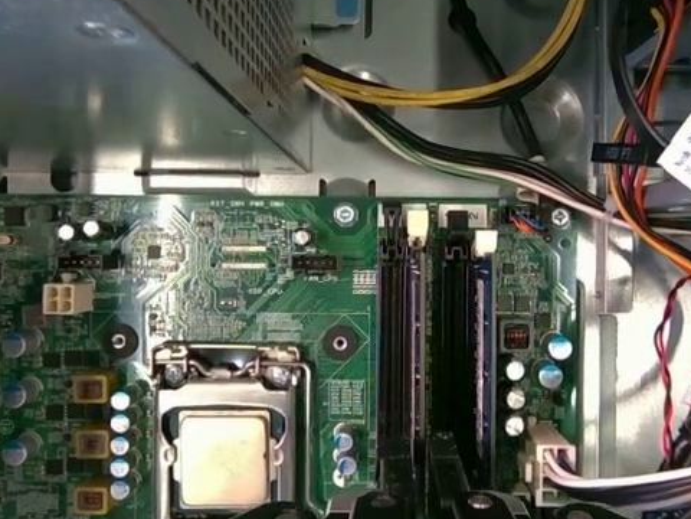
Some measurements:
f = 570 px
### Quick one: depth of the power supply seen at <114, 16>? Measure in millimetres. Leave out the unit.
61

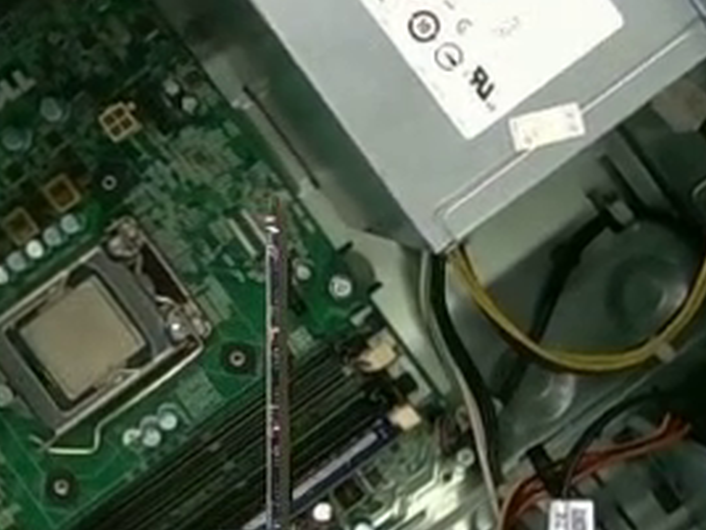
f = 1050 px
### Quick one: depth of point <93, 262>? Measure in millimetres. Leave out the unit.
347

